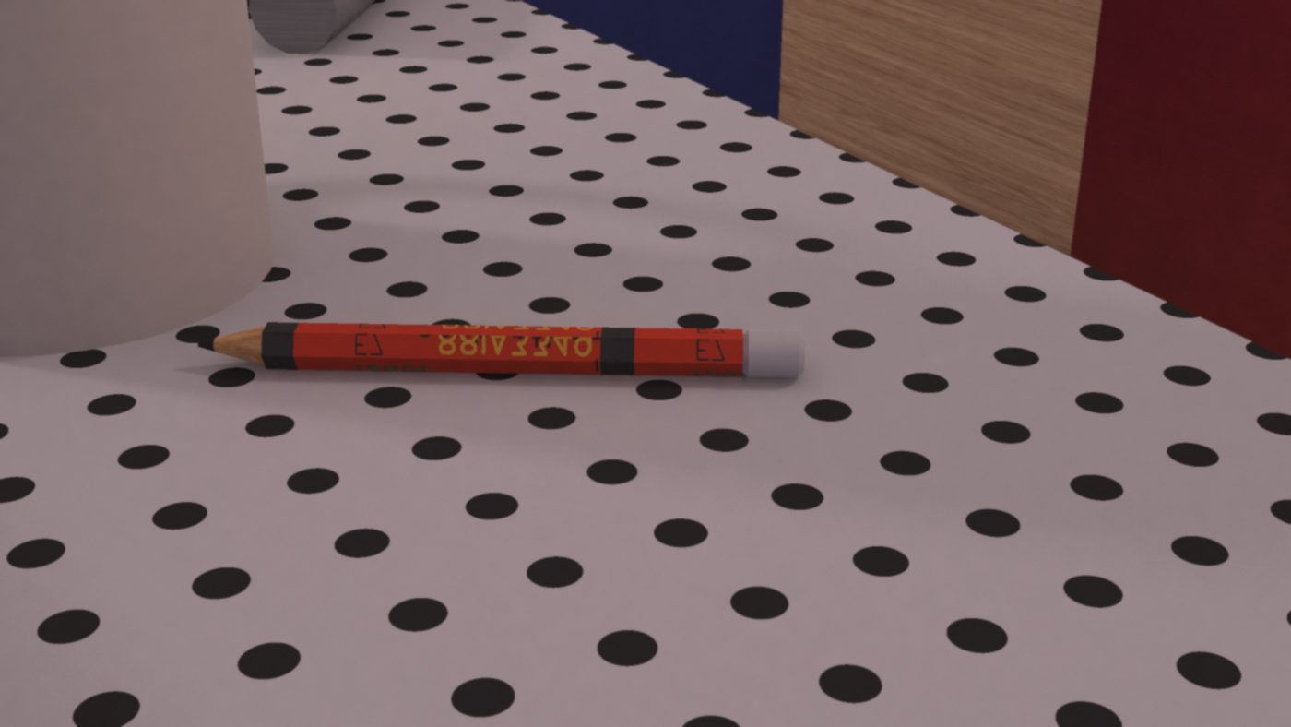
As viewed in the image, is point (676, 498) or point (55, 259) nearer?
point (676, 498)

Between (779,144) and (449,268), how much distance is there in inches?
4.36

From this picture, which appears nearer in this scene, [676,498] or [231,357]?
[676,498]

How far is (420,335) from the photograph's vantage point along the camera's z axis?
0.29m

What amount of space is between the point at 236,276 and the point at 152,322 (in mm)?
21

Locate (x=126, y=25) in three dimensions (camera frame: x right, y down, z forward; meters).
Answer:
(-0.091, -0.059, 0.285)

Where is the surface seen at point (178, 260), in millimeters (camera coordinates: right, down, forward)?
(-88, -19, 307)

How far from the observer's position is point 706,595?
231mm

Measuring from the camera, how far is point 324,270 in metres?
0.34

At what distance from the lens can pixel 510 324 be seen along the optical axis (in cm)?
31.4

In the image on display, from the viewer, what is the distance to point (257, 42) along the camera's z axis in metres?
0.50

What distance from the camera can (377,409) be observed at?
0.28 meters

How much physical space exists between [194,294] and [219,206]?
1.8 cm

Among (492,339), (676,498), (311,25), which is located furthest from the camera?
(311,25)

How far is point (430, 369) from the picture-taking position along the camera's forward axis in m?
0.29

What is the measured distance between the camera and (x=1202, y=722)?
0.20m

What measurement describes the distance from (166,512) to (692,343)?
0.310ft

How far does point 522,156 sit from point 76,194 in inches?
5.33

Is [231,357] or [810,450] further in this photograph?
[231,357]

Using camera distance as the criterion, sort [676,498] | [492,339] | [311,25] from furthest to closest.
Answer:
[311,25]
[492,339]
[676,498]

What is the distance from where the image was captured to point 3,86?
0.28 m

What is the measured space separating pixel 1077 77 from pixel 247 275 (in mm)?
3109

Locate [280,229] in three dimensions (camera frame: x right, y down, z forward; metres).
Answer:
(-0.081, -0.030, 0.359)
